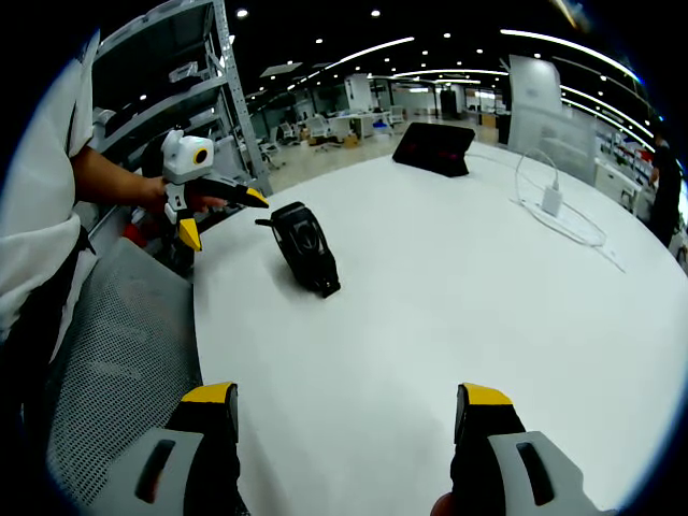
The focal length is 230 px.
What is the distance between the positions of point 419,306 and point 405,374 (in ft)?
0.24

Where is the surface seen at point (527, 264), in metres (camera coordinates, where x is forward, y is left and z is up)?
(0.231, -0.237, 0.011)

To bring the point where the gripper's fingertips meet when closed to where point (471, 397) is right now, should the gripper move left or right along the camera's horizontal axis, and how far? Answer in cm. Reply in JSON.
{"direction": "right", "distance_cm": 5.4}

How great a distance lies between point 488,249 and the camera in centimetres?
26.4

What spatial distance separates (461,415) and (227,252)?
39.7 cm

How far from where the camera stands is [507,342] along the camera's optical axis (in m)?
0.17

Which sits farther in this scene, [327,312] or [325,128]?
[325,128]

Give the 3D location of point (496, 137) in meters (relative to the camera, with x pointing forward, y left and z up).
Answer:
(3.387, -3.134, 2.880)

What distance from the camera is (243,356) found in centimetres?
20.3

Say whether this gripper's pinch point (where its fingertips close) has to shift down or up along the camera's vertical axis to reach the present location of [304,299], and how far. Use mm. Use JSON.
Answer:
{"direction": "up", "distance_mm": 33}

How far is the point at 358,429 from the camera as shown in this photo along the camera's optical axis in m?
0.14

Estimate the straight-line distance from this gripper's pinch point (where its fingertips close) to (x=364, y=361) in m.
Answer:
0.06

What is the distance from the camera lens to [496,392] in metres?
0.08

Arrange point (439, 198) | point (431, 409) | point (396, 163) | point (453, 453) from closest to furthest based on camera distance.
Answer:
point (453, 453) → point (431, 409) → point (439, 198) → point (396, 163)

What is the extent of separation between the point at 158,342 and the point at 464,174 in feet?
2.21

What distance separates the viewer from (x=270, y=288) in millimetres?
271

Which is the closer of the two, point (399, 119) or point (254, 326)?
point (254, 326)

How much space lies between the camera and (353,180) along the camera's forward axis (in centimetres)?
51.4

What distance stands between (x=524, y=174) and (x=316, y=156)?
3697mm

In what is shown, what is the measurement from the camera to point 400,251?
287 millimetres

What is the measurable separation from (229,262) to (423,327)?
0.30 meters

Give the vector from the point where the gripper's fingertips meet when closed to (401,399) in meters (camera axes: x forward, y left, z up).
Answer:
(0.029, -0.038, -0.036)

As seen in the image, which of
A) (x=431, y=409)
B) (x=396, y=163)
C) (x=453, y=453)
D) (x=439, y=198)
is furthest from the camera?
(x=396, y=163)

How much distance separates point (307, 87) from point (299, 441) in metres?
6.62

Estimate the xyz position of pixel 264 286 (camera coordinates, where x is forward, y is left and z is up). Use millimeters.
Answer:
(276, 105, -16)

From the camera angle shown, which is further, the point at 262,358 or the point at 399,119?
the point at 399,119

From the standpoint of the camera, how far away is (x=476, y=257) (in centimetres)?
25.6
